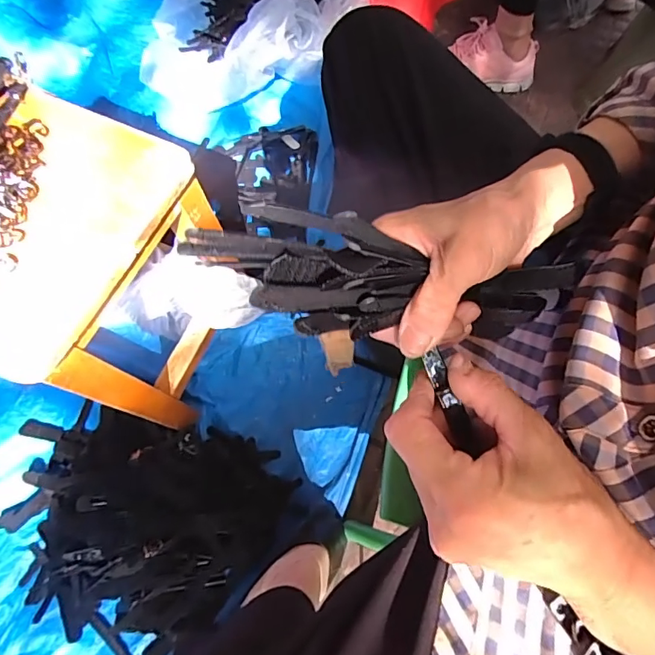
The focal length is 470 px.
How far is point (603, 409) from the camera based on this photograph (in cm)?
23.1

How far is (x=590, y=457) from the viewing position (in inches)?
9.05

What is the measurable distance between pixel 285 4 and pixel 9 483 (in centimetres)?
84.1

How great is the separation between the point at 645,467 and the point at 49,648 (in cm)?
74.3

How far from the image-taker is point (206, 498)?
2.233ft

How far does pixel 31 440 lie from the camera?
30.00 inches

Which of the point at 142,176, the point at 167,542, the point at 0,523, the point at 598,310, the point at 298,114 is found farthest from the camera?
the point at 298,114

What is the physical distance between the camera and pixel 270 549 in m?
0.67

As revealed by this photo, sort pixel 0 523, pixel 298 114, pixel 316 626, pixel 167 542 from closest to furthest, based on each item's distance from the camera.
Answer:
1. pixel 316 626
2. pixel 167 542
3. pixel 0 523
4. pixel 298 114

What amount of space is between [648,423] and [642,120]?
0.610ft

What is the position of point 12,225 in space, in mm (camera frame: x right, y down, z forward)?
(-257, -88, 409)

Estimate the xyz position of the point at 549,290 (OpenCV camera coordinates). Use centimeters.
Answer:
(13.1, -2.3, 26.5)

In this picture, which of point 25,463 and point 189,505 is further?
point 25,463

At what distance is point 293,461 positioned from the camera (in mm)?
719

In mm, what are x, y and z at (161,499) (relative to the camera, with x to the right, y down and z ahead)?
(-210, 215, 671)

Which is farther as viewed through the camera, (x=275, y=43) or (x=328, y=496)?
(x=275, y=43)

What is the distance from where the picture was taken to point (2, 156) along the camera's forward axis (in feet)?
1.39

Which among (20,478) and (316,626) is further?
(20,478)

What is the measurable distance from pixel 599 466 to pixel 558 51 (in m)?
1.11

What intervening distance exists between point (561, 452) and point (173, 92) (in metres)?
0.97

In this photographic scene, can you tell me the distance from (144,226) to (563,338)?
34.4cm

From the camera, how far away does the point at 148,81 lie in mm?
926

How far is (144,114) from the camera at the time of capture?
947mm
